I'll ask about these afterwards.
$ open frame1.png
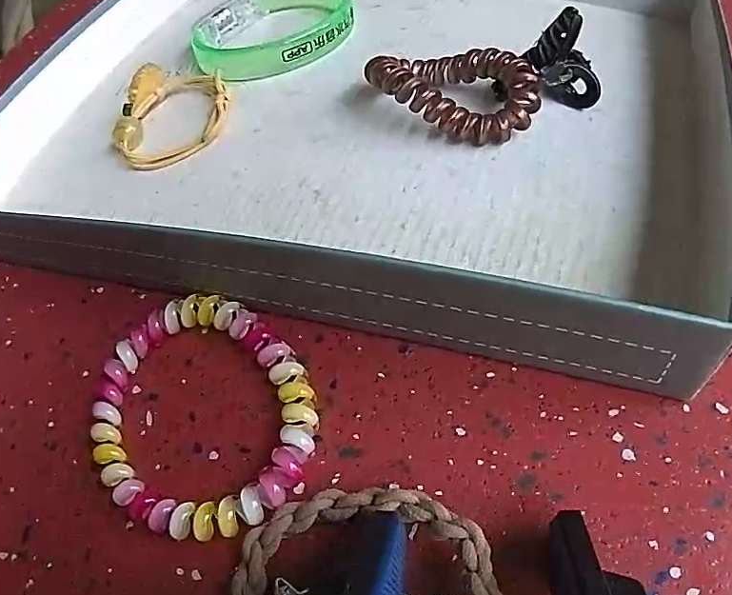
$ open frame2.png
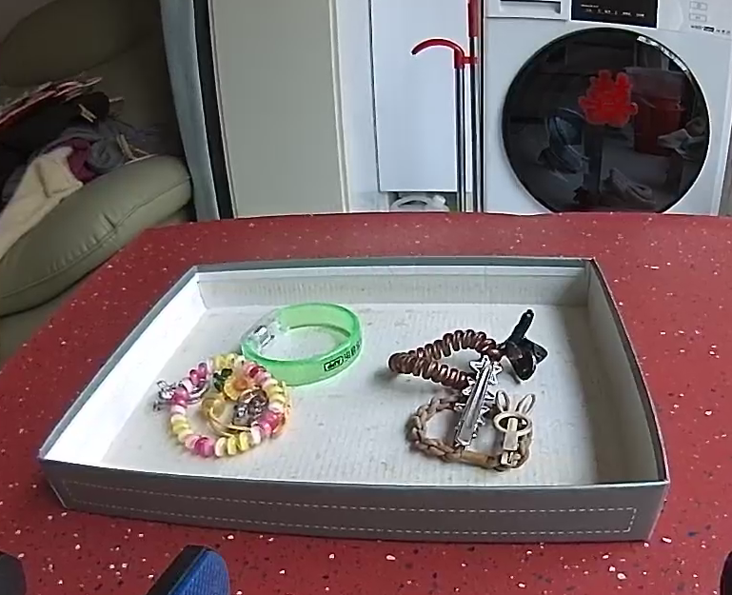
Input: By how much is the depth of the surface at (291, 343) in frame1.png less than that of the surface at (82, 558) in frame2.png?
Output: 80 mm
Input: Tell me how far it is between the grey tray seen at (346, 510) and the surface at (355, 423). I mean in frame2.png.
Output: approx. 77 mm
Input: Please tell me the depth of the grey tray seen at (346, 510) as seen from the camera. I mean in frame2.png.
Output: approx. 224 mm
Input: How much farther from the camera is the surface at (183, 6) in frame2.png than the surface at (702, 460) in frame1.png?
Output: 960 mm
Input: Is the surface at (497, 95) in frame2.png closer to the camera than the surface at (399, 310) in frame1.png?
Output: no
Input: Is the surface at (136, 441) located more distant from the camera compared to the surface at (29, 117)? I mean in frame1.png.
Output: no
